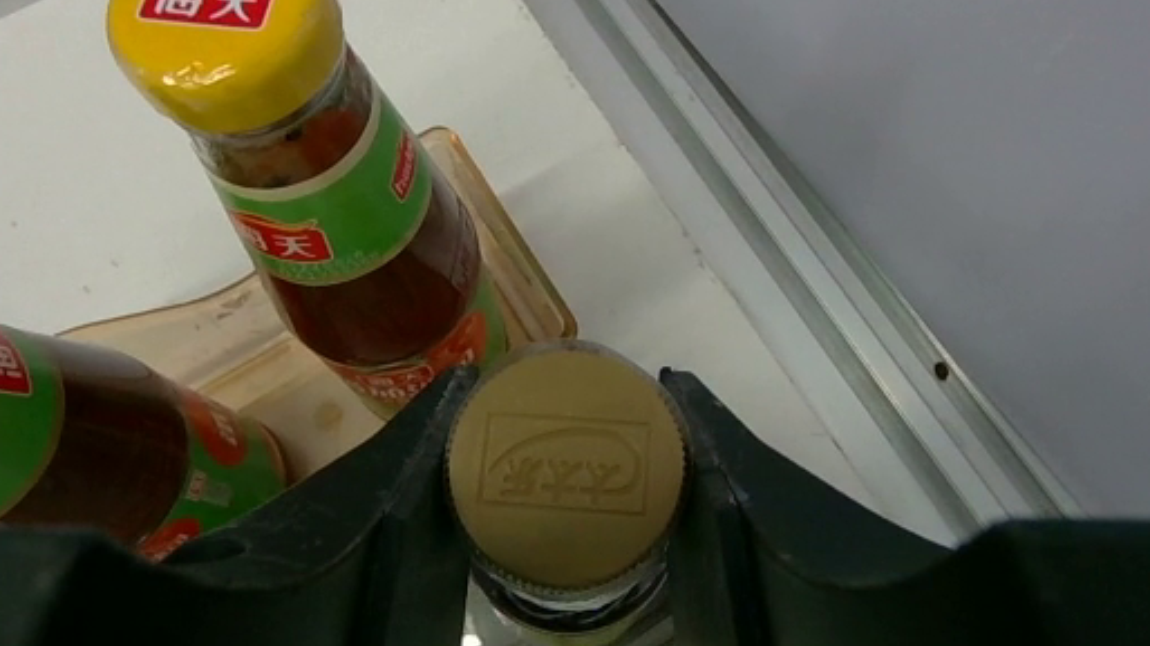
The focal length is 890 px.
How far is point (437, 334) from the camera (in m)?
0.214
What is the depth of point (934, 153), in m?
0.290
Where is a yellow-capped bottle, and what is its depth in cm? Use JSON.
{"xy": [224, 12], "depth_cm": 12.5}
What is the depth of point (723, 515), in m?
0.086
